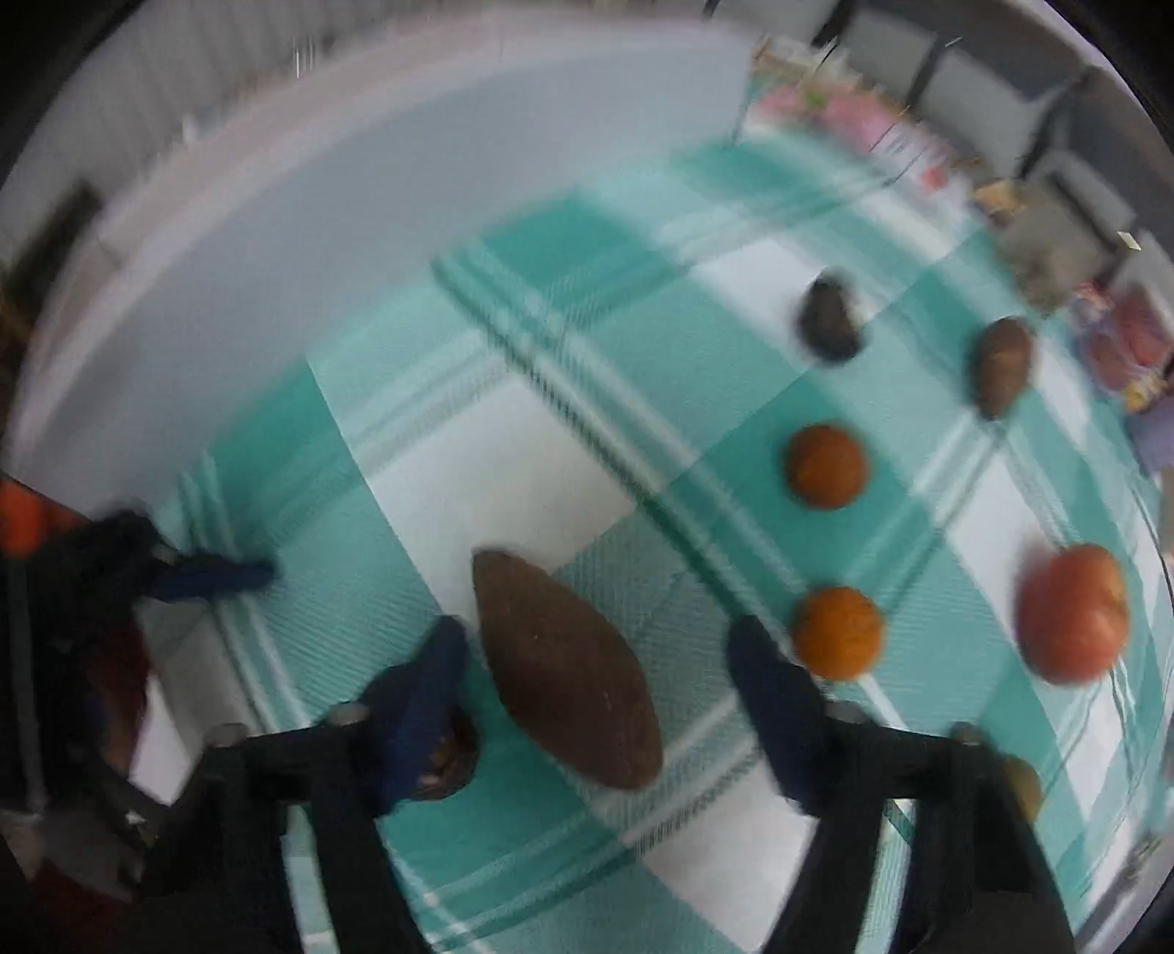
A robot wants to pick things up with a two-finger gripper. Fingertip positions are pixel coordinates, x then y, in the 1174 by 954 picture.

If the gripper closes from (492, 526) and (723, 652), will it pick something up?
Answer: No

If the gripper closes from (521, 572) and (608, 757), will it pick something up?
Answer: No

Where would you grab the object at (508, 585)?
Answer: [[467, 696], [661, 628]]

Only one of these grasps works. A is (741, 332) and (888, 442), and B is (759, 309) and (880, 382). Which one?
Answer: B

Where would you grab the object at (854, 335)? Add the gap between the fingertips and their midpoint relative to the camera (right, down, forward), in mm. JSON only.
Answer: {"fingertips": [[771, 307], [871, 377]], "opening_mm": 56, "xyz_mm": [103, -74, 176]}

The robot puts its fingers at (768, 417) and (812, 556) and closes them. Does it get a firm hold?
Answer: Yes

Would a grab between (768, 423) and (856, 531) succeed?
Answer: Yes

